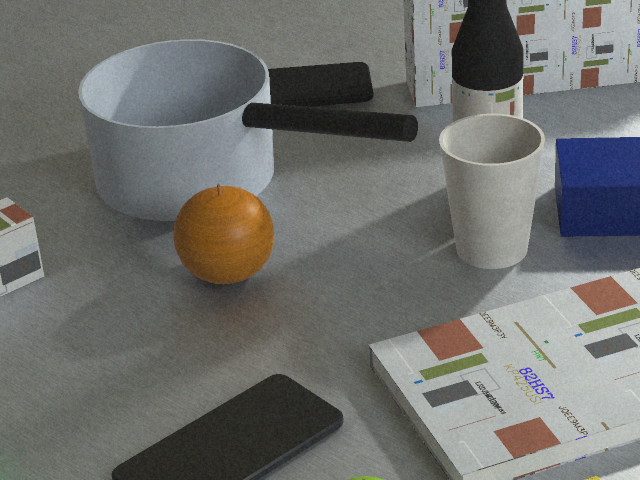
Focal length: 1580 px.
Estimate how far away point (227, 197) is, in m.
1.271
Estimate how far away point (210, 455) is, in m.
1.110
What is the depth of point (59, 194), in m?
1.440
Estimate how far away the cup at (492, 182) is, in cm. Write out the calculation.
Actual size ≈ 12.7 cm
Edges: (492, 114), (492, 268)
Size in pixels = 268 - 114 = 154 px
Distance from the camera = focal length * actual size / size in pixels = 1580 * 12.7 / 154 = 130.3 cm
